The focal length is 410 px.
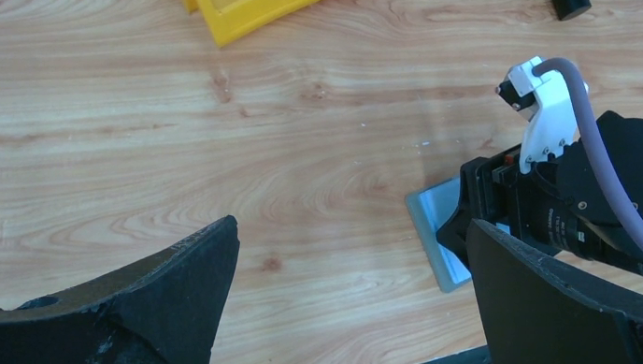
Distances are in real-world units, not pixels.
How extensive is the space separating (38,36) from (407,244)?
0.374 m

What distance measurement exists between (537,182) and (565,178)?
7.2 centimetres

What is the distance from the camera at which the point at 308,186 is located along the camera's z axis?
0.384m

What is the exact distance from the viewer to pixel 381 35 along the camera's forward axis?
1.413ft

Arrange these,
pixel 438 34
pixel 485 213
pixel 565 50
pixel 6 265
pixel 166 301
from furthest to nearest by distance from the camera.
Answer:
pixel 565 50 > pixel 438 34 > pixel 6 265 > pixel 485 213 > pixel 166 301

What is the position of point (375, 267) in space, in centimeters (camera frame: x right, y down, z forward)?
(5.2, 8.1, 38.2)

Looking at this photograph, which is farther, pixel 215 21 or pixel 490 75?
pixel 490 75

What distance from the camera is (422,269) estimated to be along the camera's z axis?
391 mm

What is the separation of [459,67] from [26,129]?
41.5 cm

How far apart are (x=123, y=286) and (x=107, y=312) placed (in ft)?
0.042

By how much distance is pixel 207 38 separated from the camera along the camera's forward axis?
0.390 meters

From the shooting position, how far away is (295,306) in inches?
14.22

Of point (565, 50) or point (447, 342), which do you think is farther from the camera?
point (565, 50)

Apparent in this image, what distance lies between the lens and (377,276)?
0.381 m

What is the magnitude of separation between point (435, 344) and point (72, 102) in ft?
1.278

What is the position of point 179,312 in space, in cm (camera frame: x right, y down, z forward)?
(-3.5, 3.2, 10.3)

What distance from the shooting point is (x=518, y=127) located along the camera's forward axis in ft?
1.464

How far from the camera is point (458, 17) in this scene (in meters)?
0.457

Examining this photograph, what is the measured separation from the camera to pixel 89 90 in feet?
1.183

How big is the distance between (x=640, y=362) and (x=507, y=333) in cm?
5.3

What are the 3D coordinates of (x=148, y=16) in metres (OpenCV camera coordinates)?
(-0.158, -0.152, 0.382)

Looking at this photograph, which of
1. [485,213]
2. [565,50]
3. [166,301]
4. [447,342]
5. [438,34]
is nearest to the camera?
[166,301]

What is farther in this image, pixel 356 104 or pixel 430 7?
pixel 430 7
